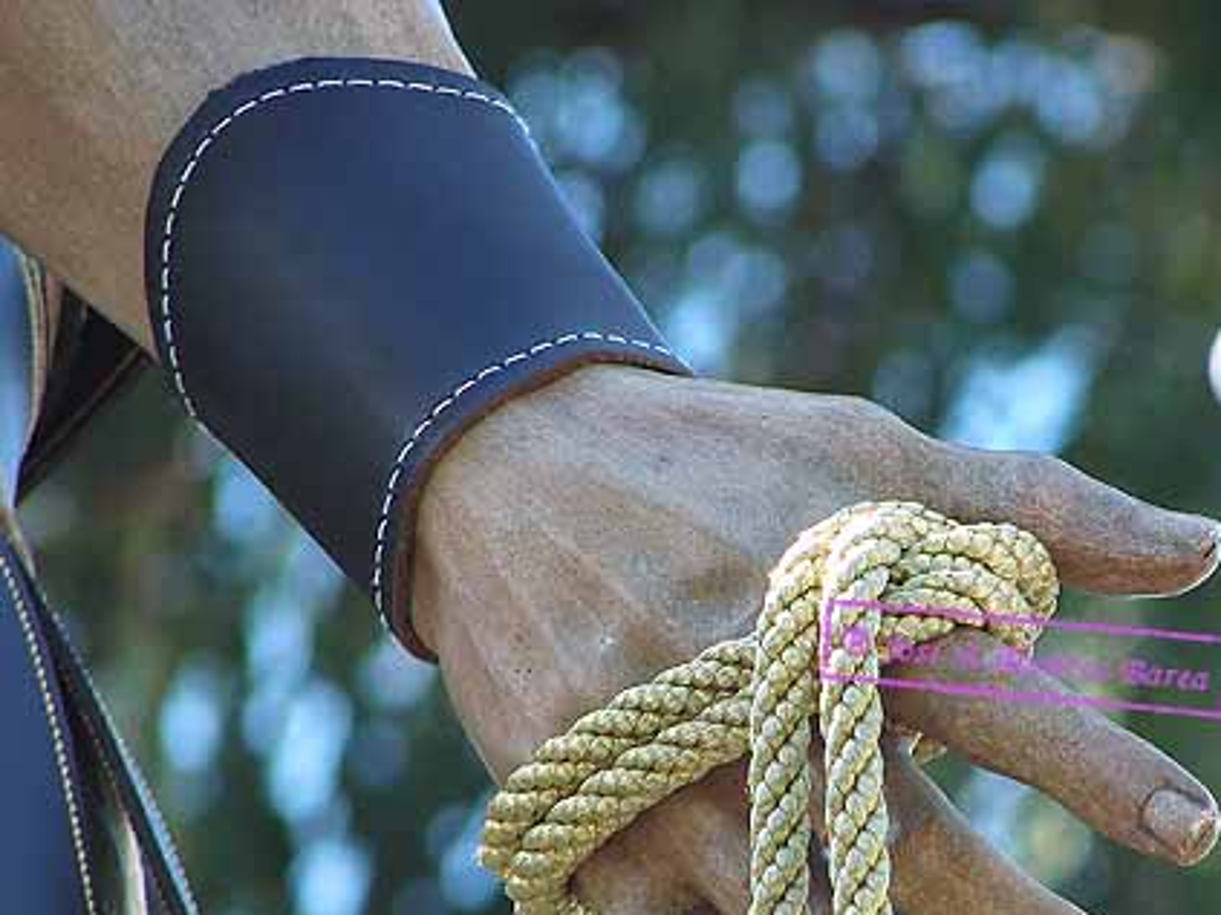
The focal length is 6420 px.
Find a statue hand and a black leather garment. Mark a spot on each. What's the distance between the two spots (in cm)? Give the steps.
Statue hand: pixel (682, 575), depth ≈ 119.5 cm
Black leather garment: pixel (370, 290), depth ≈ 124.1 cm
Gap in the image plane ≈ 8.3 cm
Depth gap = 124.1 − 119.5 = 4.6 cm
Total distance = √(gap in the image plane² + depth gap²) = √(8.3² + 4.6²) = 9.5 cm
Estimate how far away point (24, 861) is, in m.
1.212
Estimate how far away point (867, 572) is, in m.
1.159
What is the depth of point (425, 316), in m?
1.234
